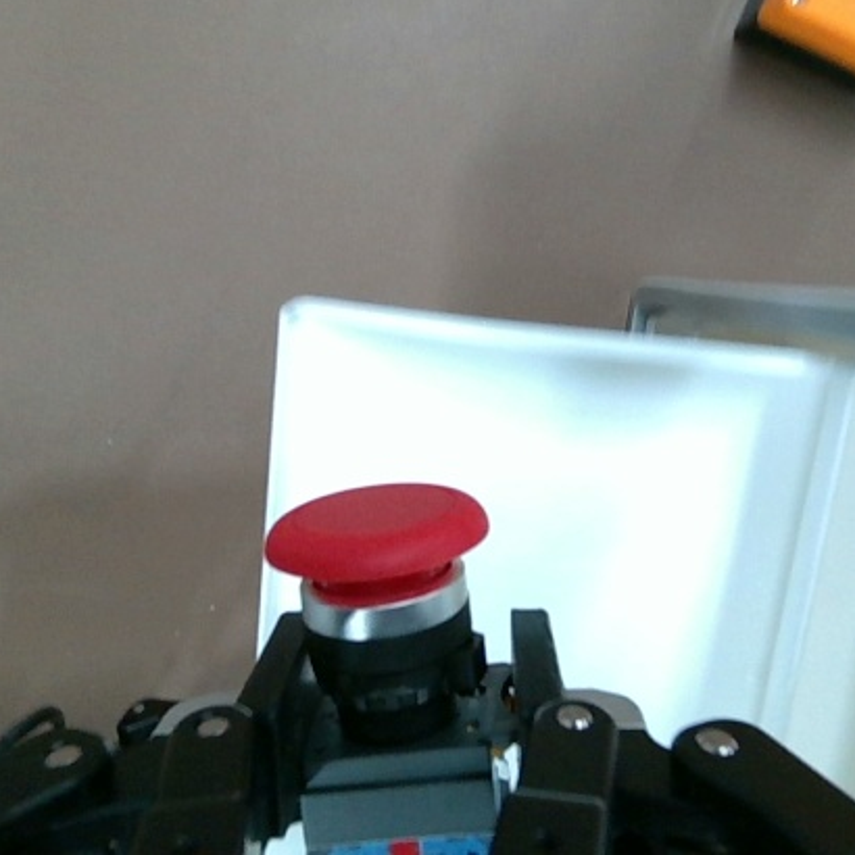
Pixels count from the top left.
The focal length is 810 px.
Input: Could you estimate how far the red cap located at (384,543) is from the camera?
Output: 0.137 m
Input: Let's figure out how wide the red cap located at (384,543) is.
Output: 0.037 m
